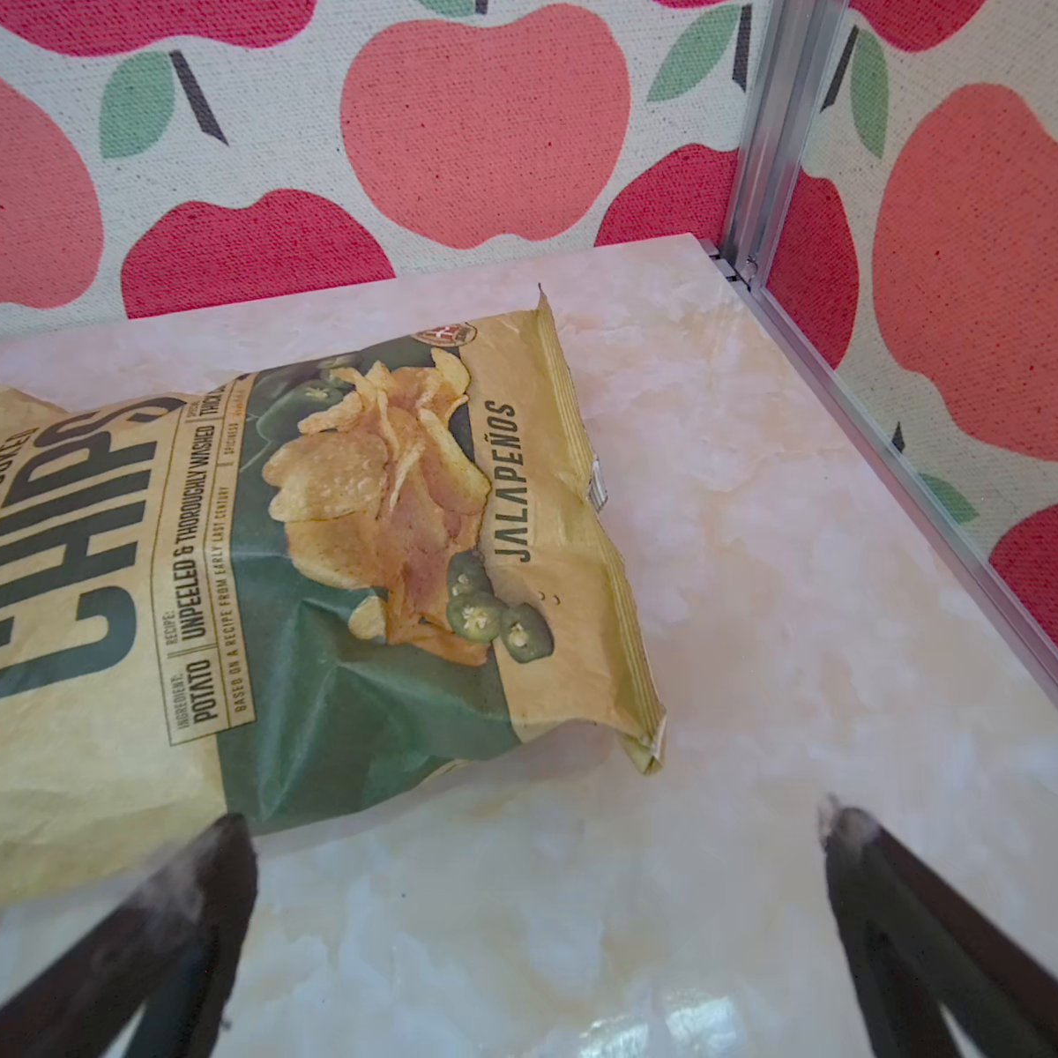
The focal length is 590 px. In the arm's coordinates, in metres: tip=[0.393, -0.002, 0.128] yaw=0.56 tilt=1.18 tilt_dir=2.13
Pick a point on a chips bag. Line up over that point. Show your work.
Chips bag: at (235, 569)
Spot straight below the gripper: (540, 954)
Offset right in the image ≈ -0.091 m
Offset up in the image ≈ 0.079 m
Image right, in the arm's axes = (cos(yaw), sin(yaw)) = (cos(0.56), sin(0.56)) = (0.847, 0.531)
Image up, in the arm's axes = (-sin(yaw), cos(yaw)) = (-0.531, 0.847)
Move = offset right · image right + offset up · image up = -0.091 · (0.847, 0.531) + 0.079 · (-0.531, 0.847) = (-0.119, 0.019) m
Goal = tip + move = (0.393, -0.002) + (-0.119, 0.019) = (0.274, 0.017) m
Distance to move = √((-0.119)² + 0.019²) = 0.121 m
Lined up before the move (within 0.02 m)? 0.121 ≥ 0.02, so no
